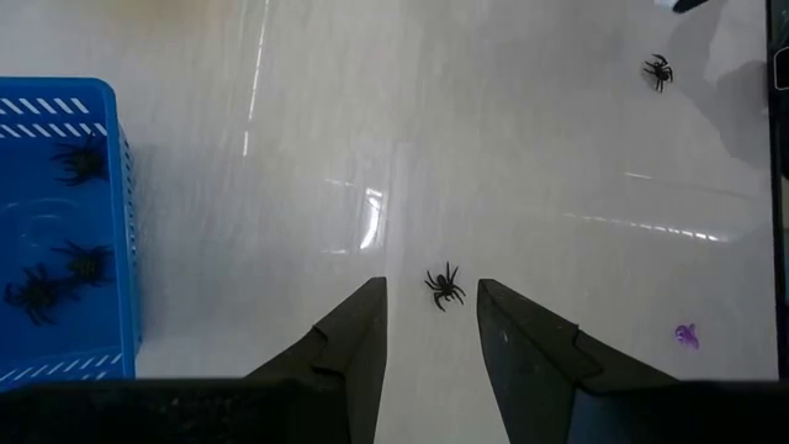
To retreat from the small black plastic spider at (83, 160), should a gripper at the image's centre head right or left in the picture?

Right

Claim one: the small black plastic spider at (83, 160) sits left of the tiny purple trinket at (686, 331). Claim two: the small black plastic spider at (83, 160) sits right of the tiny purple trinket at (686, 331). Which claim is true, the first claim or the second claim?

The first claim

